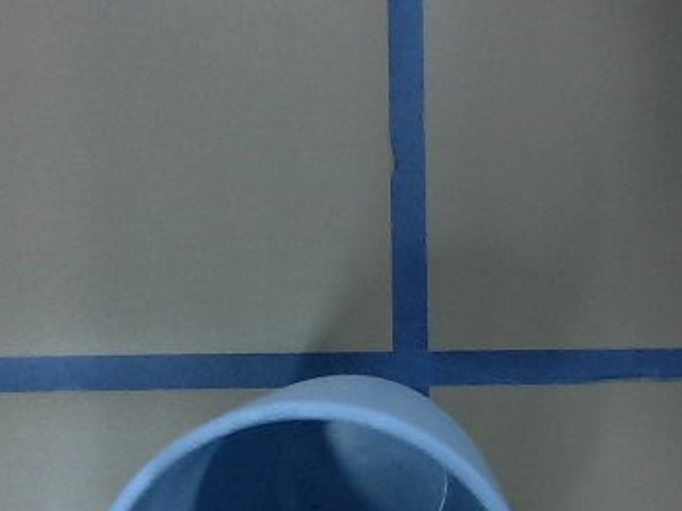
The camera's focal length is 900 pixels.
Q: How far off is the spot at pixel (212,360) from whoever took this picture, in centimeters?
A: 24.4 centimeters
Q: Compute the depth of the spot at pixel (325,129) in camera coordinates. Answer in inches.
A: 9.4 inches
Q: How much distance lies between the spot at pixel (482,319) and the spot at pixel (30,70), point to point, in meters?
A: 0.138 meters
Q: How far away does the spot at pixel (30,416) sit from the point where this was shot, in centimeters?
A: 24.9 centimeters
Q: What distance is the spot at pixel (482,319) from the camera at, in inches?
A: 9.3 inches
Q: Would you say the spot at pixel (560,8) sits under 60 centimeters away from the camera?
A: yes
